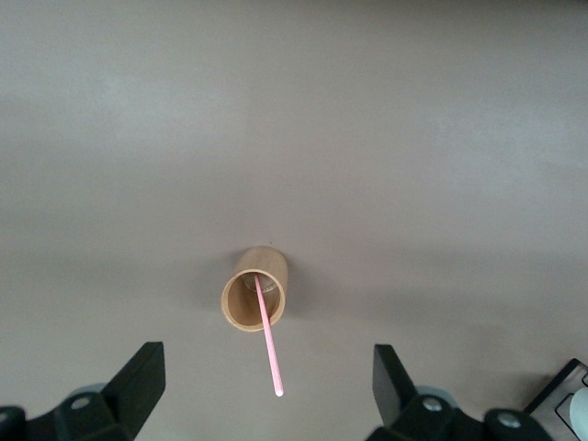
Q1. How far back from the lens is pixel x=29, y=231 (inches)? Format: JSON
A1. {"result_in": 22}

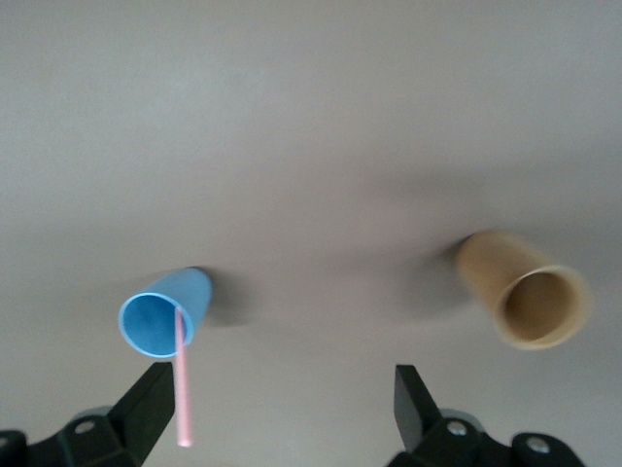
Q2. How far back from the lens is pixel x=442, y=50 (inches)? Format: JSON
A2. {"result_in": 15}

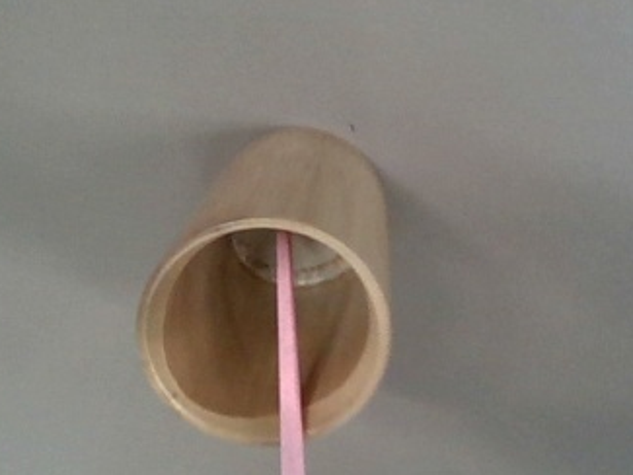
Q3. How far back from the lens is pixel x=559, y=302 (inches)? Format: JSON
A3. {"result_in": 14}

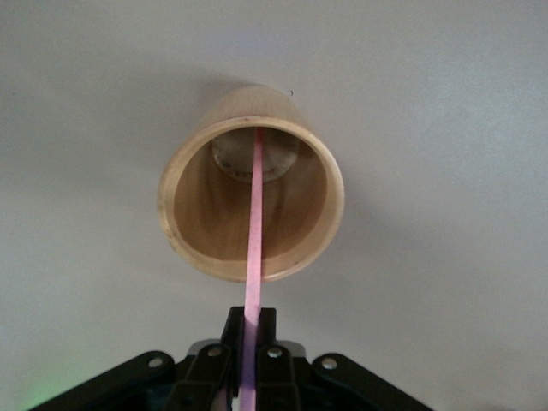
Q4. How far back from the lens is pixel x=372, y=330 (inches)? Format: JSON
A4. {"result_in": 14}

